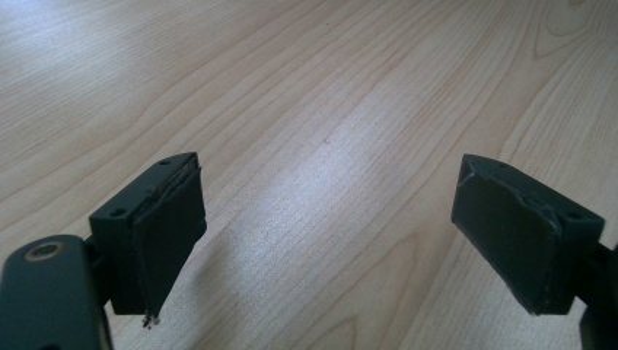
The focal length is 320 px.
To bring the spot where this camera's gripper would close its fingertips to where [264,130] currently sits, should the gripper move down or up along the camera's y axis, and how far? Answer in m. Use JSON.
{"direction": "up", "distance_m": 0.022}

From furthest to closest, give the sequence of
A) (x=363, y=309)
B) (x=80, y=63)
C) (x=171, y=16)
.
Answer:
(x=171, y=16) > (x=80, y=63) > (x=363, y=309)

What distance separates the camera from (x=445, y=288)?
114 millimetres

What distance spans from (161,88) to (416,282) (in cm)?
14.2

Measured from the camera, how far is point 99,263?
0.07 m

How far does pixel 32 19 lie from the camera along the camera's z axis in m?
0.17

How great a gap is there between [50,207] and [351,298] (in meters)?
0.12

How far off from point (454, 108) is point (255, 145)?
0.10m

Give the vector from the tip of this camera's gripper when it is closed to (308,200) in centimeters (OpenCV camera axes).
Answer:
(-1.0, 0.8, 1.7)

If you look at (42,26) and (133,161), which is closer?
(133,161)

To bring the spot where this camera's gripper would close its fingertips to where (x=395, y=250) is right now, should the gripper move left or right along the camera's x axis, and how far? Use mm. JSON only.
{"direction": "right", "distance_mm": 23}

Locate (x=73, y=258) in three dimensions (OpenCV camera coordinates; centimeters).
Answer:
(-4.6, 1.6, 6.2)

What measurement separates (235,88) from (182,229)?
9.1cm

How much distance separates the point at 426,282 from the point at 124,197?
101 millimetres

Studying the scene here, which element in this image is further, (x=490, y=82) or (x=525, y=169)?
(x=490, y=82)

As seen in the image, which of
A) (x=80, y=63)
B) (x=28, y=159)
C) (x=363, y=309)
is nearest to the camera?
(x=363, y=309)

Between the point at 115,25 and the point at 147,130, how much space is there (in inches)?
3.14

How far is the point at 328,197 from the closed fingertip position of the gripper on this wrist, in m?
0.02

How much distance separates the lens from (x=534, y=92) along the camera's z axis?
0.17m

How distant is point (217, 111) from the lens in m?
0.15

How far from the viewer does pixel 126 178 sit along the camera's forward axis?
128 mm

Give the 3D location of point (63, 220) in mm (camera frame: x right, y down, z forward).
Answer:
(-92, 17, 118)

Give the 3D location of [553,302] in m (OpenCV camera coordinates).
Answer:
(0.055, 0.029, 0.071)

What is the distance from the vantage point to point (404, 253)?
0.12m

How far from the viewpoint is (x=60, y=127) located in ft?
0.45

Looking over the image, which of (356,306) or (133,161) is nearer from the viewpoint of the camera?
(356,306)

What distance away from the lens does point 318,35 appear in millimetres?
180
